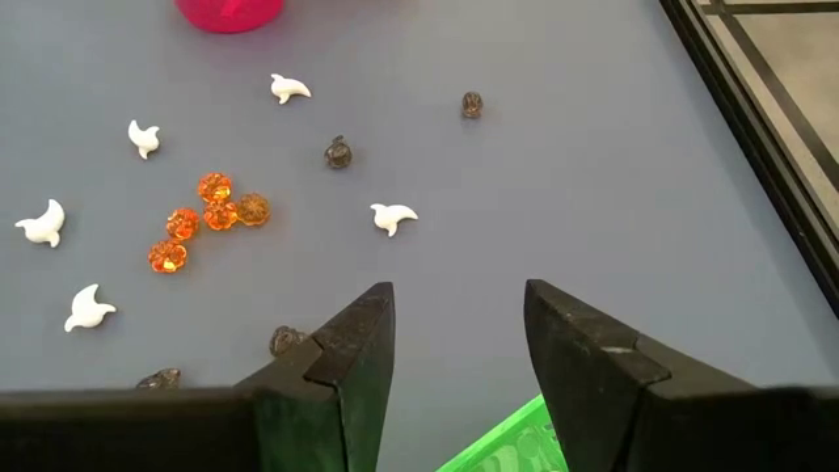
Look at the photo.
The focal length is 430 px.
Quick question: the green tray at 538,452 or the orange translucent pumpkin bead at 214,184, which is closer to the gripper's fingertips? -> the green tray
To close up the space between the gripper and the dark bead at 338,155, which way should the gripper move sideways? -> left
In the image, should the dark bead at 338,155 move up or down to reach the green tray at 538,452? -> down
